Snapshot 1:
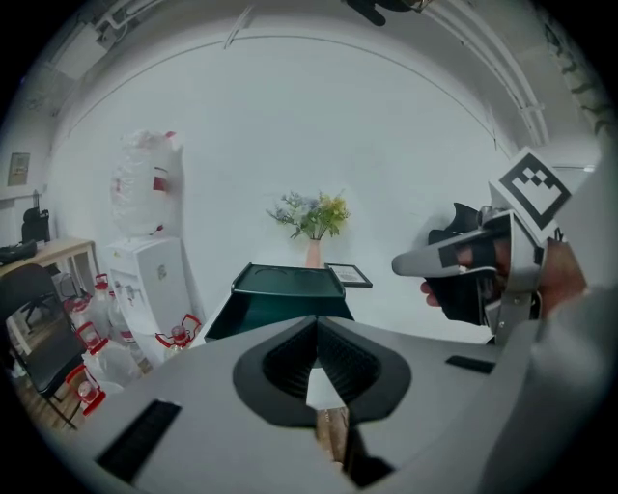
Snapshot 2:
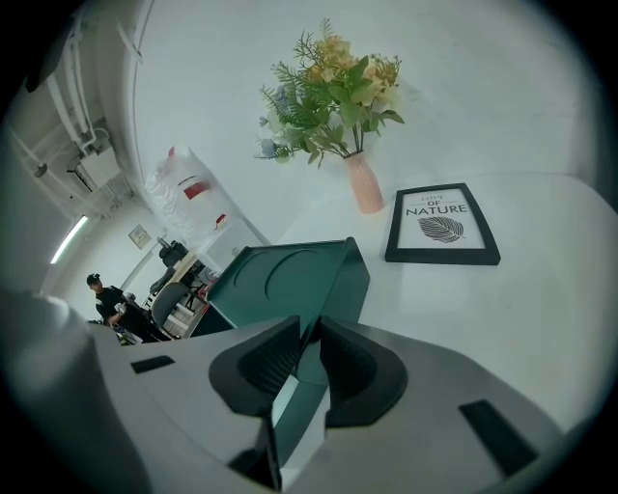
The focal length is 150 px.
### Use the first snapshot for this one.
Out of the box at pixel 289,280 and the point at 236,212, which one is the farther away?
the point at 236,212

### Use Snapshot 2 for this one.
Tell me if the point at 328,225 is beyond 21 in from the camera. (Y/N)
N

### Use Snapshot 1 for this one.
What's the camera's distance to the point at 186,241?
roughly 24.3 in

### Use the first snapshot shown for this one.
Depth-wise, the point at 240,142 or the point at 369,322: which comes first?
the point at 369,322

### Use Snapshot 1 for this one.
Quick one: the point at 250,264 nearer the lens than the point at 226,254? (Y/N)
Y

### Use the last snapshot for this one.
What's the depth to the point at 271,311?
roughly 5.7 in

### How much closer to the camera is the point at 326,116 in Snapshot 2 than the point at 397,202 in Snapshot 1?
19.8 in

